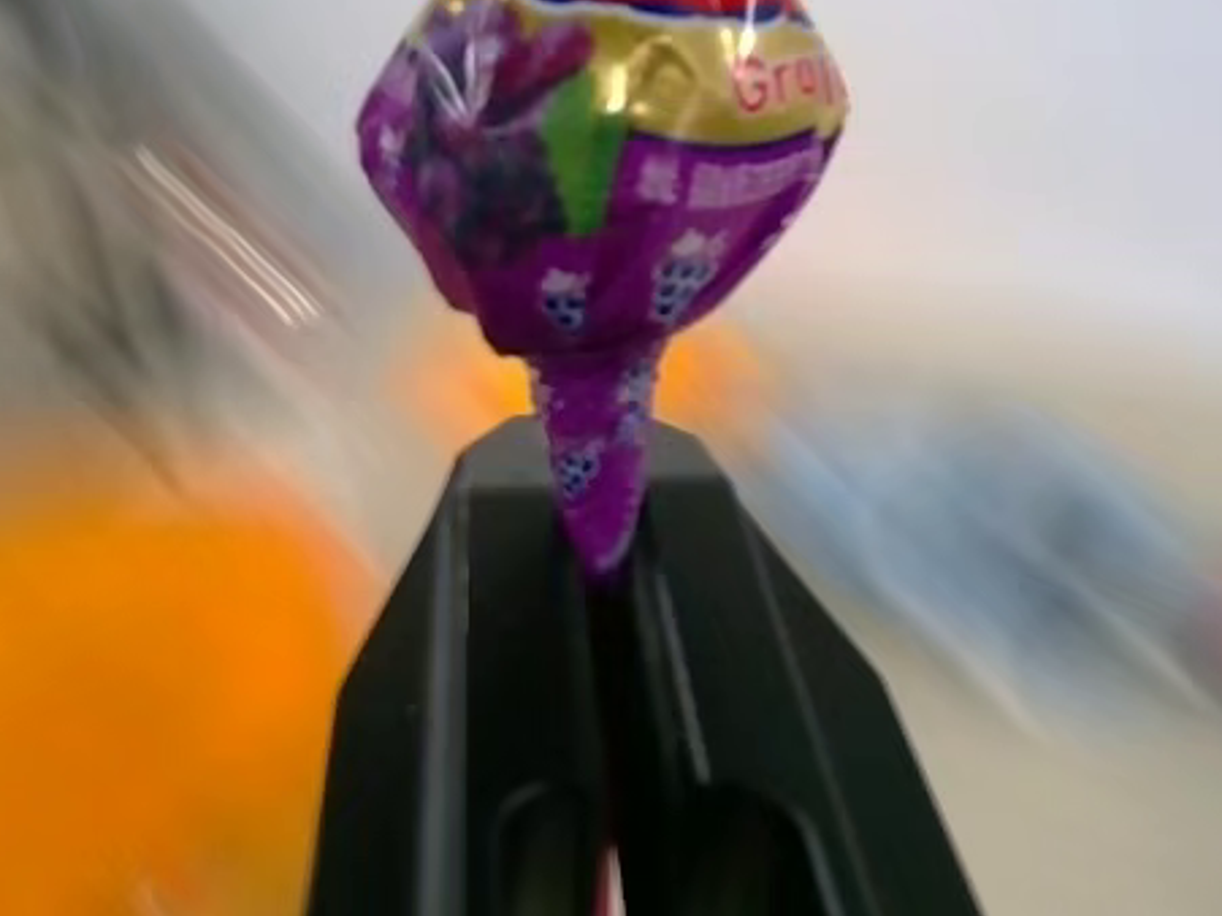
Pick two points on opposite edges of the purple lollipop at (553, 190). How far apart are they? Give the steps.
True size ≈ 2.9 cm
Edges: (369, 94), (734, 284)
Apparent size = √((734 − 369)² + (284 − 94)²) = 411 px
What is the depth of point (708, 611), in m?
0.066
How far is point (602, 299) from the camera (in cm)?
6.5
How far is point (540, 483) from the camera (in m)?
0.076
